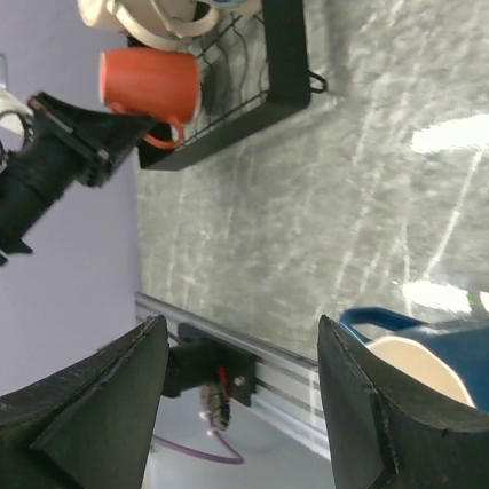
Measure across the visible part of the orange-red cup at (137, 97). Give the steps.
Real size: about 10.7 cm
Opposite edges: (101, 97), (197, 97)
Apparent size = 197 - 101 = 96 px
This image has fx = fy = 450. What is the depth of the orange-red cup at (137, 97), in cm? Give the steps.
Distance = focal length * real size / apparent size = 450 * 10.7 / 96 = 50.2 cm
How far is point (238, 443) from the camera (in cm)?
61.2
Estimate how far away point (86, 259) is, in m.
0.80
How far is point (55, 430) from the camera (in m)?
0.07
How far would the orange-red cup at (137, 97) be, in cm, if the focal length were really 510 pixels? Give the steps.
Distance = focal length * real size / apparent size = 510 * 10.7 / 96 = 56.8 cm
